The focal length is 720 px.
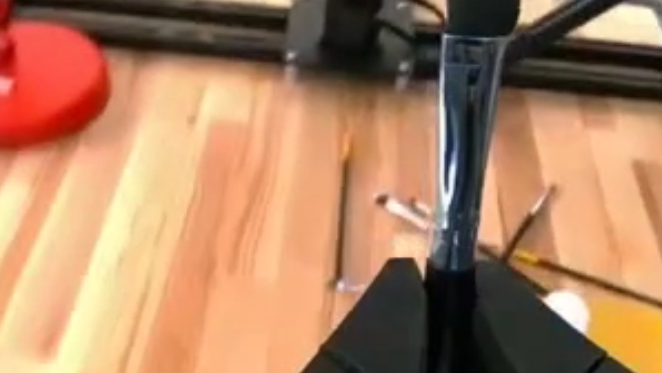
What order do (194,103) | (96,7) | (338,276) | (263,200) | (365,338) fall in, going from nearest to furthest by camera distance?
(365,338) < (338,276) < (263,200) < (194,103) < (96,7)

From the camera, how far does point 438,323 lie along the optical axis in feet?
0.304

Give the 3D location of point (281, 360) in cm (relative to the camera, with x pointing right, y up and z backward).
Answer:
(-3.3, -11.7, -48.7)

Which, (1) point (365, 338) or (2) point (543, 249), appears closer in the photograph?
(1) point (365, 338)

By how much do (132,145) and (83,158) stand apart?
40mm

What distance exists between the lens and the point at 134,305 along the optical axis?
1.673 ft

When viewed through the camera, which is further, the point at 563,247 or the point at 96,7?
the point at 96,7

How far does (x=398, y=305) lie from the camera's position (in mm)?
88

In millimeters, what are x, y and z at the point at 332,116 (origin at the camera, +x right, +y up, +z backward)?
(2, 64, -663)

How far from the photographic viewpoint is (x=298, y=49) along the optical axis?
0.690m

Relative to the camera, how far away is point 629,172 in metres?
0.640

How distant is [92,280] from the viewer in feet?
1.715

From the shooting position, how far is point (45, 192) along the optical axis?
1.891ft

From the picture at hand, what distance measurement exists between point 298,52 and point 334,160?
0.423ft

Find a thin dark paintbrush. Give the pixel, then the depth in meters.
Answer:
[460,136], 0.095 meters

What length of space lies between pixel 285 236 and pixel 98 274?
13.8 centimetres

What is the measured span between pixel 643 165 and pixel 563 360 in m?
0.637

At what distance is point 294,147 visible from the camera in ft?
2.070
